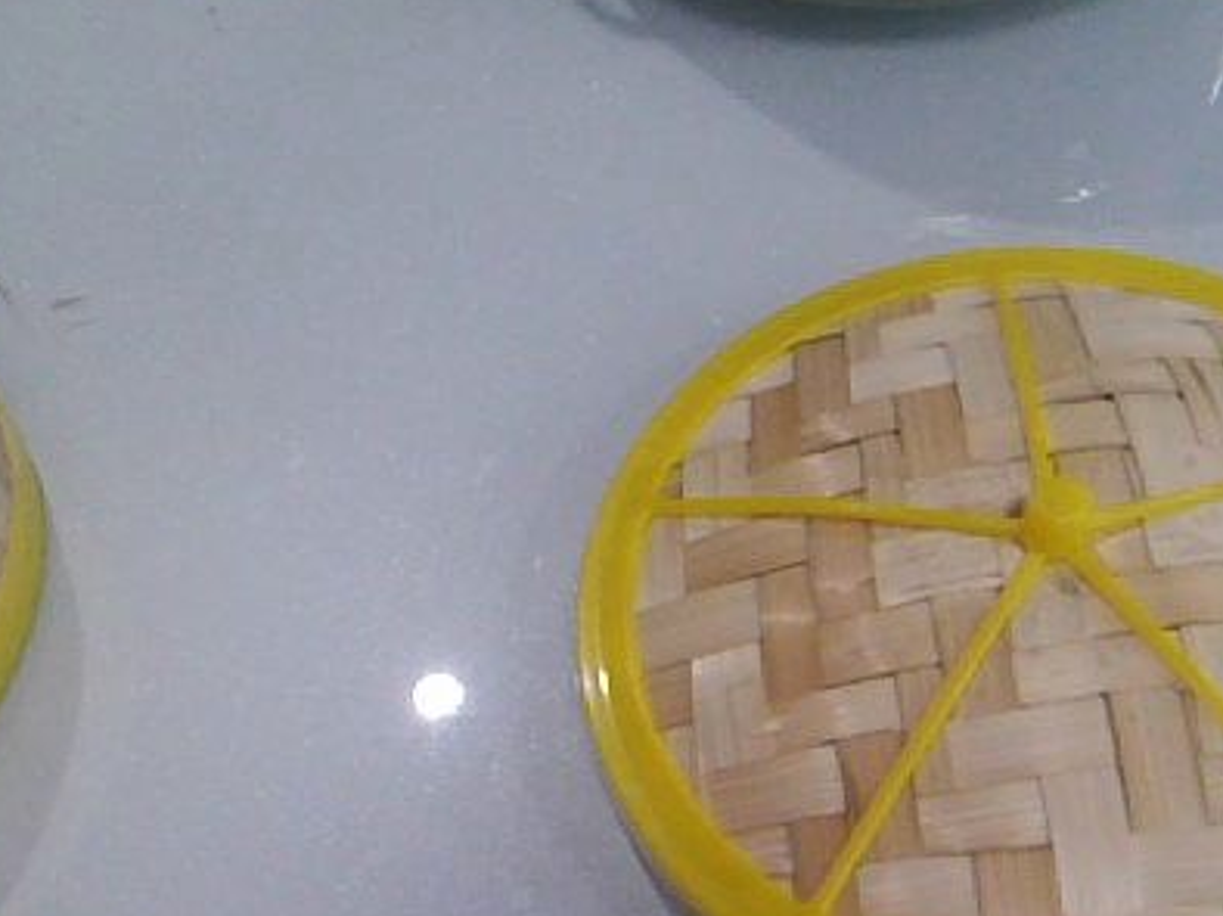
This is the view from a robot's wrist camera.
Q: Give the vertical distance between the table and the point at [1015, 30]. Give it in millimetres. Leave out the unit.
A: 0
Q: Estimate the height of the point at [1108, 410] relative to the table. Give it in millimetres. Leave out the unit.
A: 35
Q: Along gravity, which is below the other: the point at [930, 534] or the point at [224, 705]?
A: point at [224, 705]
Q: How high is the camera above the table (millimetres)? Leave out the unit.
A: 321
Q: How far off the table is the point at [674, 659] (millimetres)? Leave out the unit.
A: 22
